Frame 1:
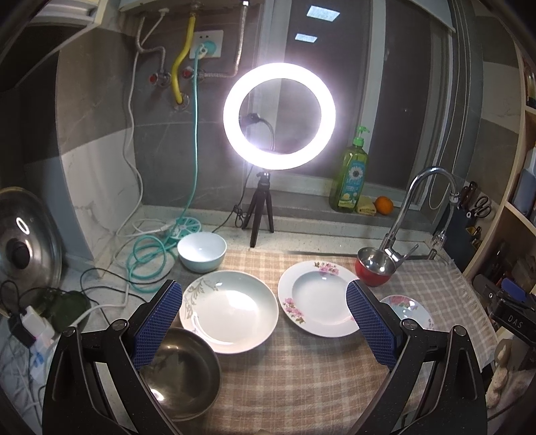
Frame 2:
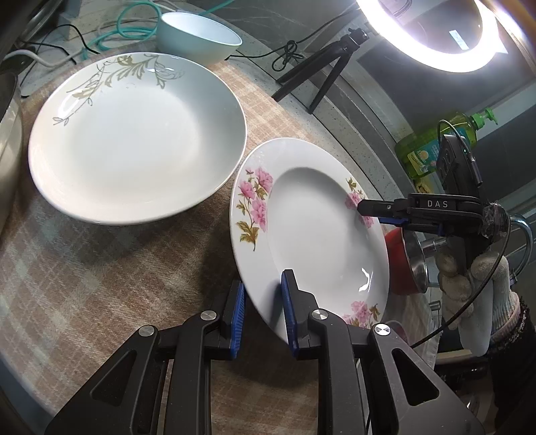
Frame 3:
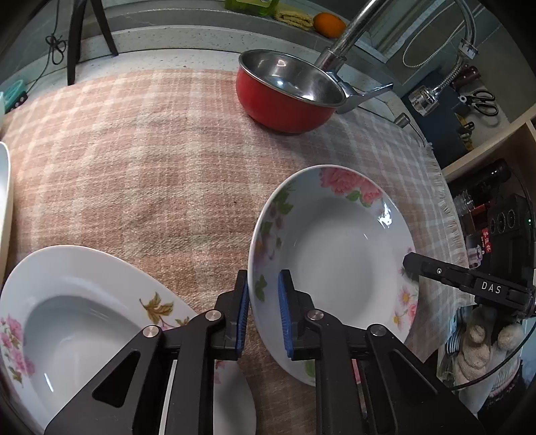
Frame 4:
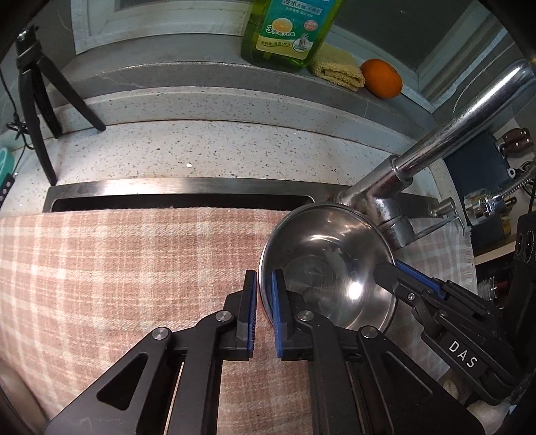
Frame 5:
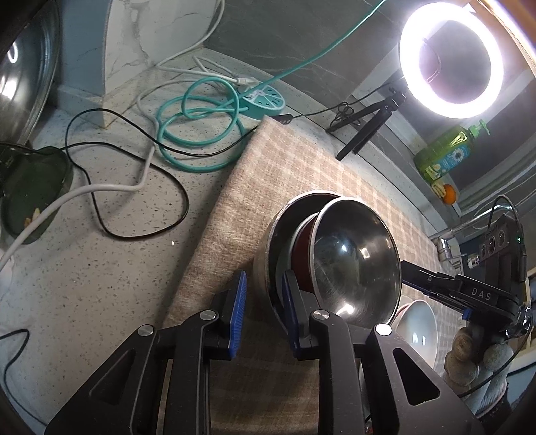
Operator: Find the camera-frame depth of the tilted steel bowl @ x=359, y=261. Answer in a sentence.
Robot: Relative to the camera, the tilted steel bowl @ x=359, y=261 sits at a depth of 17.4 centimeters.
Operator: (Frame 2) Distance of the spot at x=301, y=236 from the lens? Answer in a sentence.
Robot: The distance between the camera and the spot at x=301, y=236 comes out to 17.9 centimeters.
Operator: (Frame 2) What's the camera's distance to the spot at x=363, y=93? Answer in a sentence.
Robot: The distance between the lens and the spot at x=363, y=93 is 39.0 centimeters.
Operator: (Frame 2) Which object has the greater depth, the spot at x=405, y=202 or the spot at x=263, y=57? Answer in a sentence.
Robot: Seen from the camera, of the spot at x=405, y=202 and the spot at x=263, y=57 the further one is the spot at x=263, y=57.
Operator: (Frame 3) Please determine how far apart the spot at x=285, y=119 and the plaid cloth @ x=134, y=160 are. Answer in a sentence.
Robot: The distance separating the spot at x=285, y=119 and the plaid cloth @ x=134, y=160 is roughly 13.1 centimeters.
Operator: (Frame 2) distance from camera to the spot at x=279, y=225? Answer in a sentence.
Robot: Along the camera's viewing axis, the spot at x=279, y=225 is 16.6 centimeters out.
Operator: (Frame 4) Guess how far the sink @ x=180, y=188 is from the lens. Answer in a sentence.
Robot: The distance from the camera to the sink @ x=180, y=188 is 20.4 centimeters.
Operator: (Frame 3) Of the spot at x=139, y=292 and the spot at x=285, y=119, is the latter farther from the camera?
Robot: yes
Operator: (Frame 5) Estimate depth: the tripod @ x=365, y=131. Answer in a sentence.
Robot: Measured from the camera, the tripod @ x=365, y=131 is 35.4 centimeters away.
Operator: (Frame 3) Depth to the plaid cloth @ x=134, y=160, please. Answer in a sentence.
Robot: From where the picture was taken, the plaid cloth @ x=134, y=160 is about 13.2 centimeters away.
